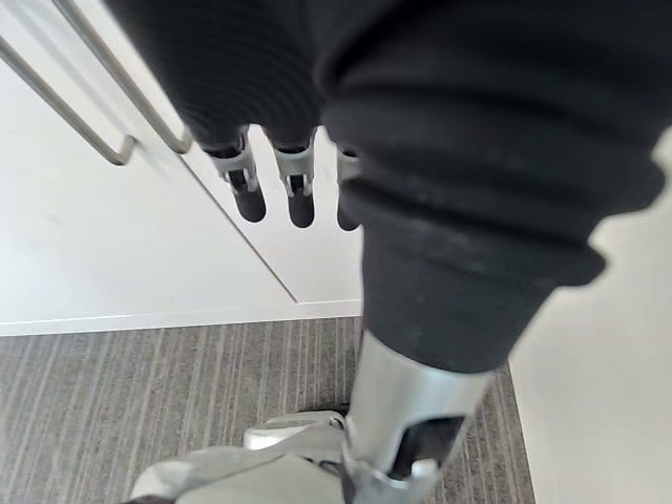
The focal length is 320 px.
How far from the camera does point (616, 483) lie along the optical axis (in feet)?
0.965

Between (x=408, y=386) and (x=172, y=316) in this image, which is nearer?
(x=408, y=386)

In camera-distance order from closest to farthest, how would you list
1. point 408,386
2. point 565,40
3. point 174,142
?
point 565,40 < point 408,386 < point 174,142

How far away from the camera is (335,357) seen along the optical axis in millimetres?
644

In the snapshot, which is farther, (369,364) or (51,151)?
(51,151)

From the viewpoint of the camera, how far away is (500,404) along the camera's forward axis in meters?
0.595

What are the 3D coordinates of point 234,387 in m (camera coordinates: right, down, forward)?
(-0.225, 0.259, 0.644)

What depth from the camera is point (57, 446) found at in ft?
2.098

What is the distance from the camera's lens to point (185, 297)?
58.9 cm

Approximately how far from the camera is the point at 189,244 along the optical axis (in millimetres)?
433

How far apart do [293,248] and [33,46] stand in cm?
29.5

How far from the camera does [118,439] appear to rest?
24.83 inches

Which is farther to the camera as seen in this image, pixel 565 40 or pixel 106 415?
pixel 106 415

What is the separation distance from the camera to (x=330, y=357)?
0.645 m

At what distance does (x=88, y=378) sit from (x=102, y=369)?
0.113ft

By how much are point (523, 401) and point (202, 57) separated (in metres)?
0.698

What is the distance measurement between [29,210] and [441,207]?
50.2 cm

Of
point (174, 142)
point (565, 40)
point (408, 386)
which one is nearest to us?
point (565, 40)

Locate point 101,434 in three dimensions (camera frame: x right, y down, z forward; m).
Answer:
(-0.496, 0.354, 0.639)

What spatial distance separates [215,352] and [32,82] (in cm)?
58.2

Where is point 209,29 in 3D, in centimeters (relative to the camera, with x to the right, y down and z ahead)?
(-2.8, -4.8, 6.6)

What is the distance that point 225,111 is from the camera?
0.094 metres

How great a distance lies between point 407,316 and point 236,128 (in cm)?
8.2
